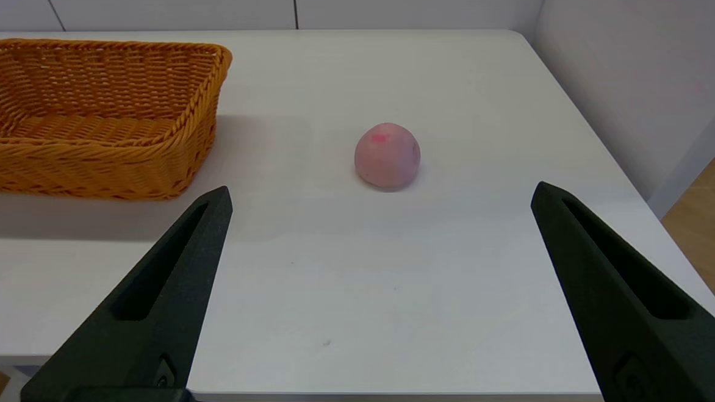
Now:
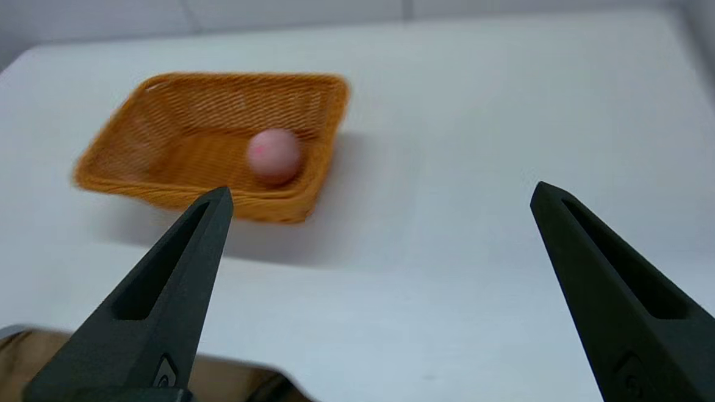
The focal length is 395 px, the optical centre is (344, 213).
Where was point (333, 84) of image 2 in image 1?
[214, 52]
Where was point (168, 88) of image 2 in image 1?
[8, 56]
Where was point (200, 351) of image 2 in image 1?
[15, 350]
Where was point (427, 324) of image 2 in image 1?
[317, 286]
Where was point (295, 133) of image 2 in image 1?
[169, 113]
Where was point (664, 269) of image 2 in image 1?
hidden
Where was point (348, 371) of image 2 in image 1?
[222, 347]
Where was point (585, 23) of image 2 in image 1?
[453, 39]
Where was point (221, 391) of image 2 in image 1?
hidden
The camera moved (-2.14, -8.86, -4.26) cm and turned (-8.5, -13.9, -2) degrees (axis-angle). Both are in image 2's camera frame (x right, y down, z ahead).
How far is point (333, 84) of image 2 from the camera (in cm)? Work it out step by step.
Match in image 1: (214, 52)
Lens distortion: small
With the camera's turn undone = (214, 52) rotated by (8.5, 13.9, 2) degrees = (315, -14)
Parallax in y = -14 - 84 = -98 px
Pixels from centre = -14 - 213 = -227 px
Depth = (focal length · move down - pixels from centre · move ahead) / parallax = (395 · (-8.86) - (-227) · (-4.26)) / (-98) = (-3499.7 - 967.02) / (-98) = -4466.72 / (-98) = 45.6 cm
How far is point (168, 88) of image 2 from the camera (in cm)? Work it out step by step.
Match in image 1: (8, 56)
Lens distortion: small
With the camera's turn undone = (8, 56) rotated by (8.5, 13.9, 2) degrees = (137, 5)
Parallax in y = 5 - 88 = -83 px
Pixels from centre = 5 - 213 = -208 px
Depth = (focal length · move down - pixels from centre · move ahead) / parallax = (395 · (-8.86) - (-208) · (-4.26)) / (-83) = (-3499.7 - 886.08) / (-83) = -4385.78 / (-83) = 52.8 cm
